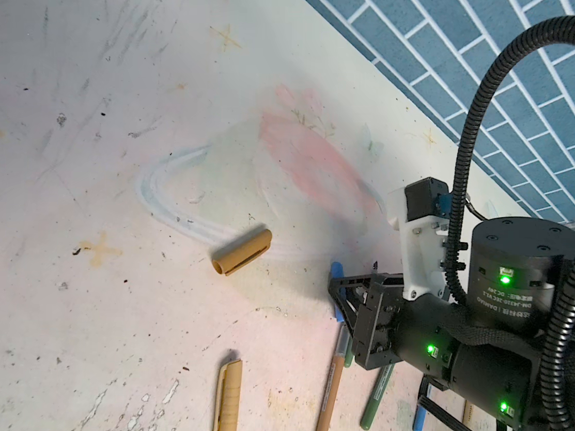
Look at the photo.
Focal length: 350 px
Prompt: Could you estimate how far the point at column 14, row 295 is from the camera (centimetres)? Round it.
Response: 24

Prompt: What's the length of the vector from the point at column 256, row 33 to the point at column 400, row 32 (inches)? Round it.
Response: 7

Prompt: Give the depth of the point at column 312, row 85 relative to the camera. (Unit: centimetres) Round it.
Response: 41

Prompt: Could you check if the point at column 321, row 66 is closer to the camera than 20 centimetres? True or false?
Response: False.

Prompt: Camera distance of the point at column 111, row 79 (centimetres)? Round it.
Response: 30

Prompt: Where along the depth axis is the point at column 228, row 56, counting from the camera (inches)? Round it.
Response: 14

